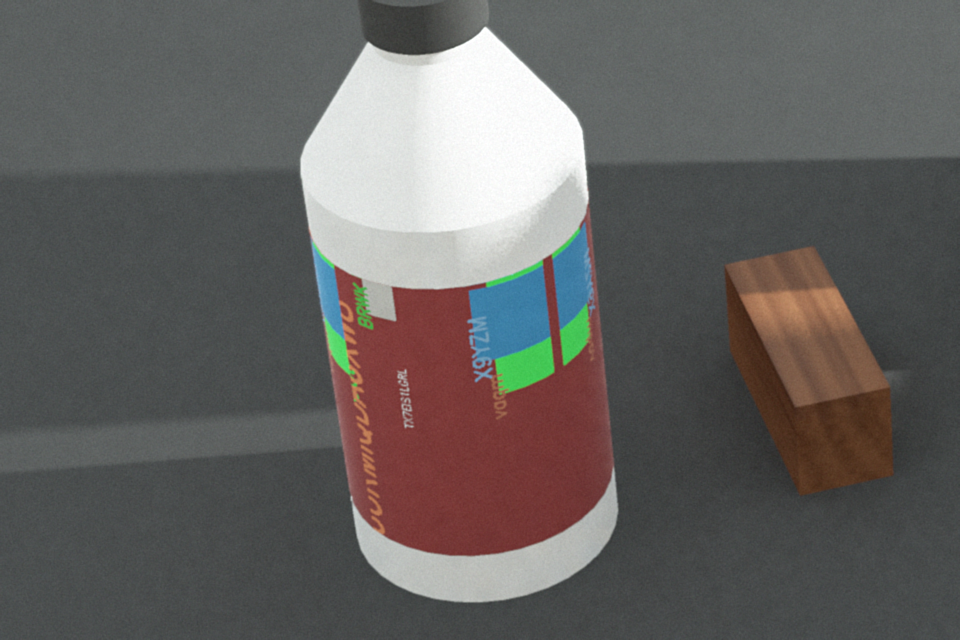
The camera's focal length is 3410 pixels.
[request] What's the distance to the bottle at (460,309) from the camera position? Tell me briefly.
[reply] I'd say 80.0 cm.
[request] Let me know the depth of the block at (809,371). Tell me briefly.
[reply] It's roughly 86.9 cm from the lens.
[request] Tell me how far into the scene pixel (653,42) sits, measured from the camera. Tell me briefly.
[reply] 106.0 cm from the camera.
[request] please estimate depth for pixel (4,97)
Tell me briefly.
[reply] About 107.2 cm from the camera.
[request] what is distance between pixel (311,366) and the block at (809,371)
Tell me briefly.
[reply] It comes to 14.9 cm.
